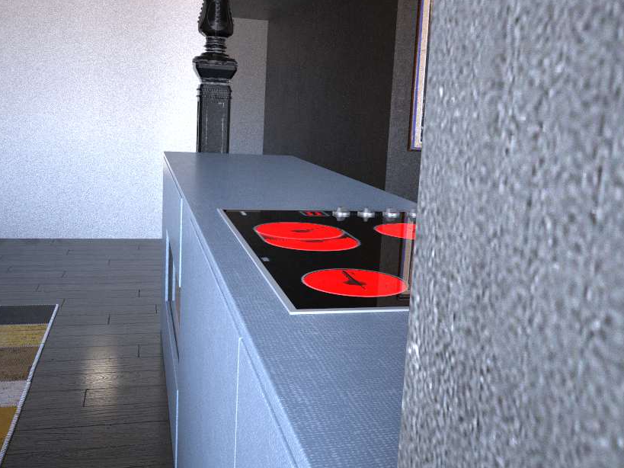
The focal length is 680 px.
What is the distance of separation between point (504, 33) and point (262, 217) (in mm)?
1238

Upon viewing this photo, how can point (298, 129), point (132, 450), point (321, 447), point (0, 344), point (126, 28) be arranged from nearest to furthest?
point (321, 447)
point (132, 450)
point (0, 344)
point (126, 28)
point (298, 129)

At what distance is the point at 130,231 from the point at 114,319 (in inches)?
78.5

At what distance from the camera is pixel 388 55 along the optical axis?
18.3 feet

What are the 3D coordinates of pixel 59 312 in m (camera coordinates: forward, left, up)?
(3.40, 1.25, -0.39)

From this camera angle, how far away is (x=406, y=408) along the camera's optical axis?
26cm

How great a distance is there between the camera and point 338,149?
7.00 m

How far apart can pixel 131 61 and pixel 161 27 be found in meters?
0.34

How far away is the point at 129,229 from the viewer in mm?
5226

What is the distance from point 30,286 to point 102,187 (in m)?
1.45

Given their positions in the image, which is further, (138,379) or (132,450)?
(138,379)

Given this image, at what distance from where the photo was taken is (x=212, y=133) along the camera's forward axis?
3.33 m

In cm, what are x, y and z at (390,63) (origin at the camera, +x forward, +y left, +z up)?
(556, -65, 141)

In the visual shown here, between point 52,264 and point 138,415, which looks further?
point 52,264

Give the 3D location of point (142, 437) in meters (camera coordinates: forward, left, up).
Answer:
(2.20, 0.55, -0.65)

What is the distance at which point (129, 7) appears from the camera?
492 centimetres

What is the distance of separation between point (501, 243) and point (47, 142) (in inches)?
205

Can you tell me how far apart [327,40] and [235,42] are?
378 centimetres

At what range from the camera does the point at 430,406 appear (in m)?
0.24

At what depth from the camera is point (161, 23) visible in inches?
197

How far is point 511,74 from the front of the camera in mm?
188

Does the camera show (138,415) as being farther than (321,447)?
Yes

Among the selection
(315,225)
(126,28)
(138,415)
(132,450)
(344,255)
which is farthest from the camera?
(126,28)
